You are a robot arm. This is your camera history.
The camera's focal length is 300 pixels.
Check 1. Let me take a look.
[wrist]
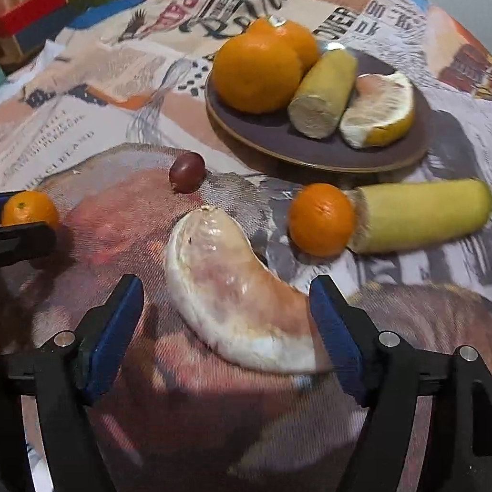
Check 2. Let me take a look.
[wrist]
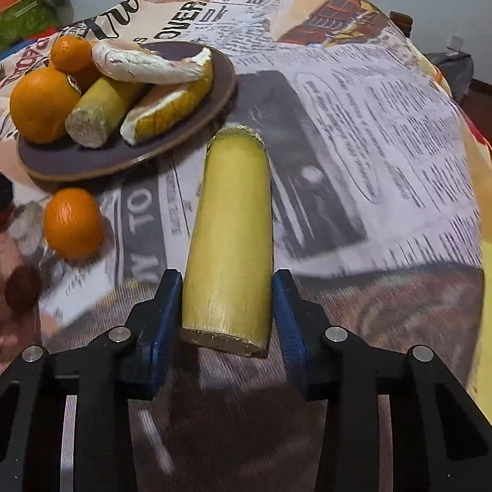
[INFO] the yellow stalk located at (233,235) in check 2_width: 0.036 metres.
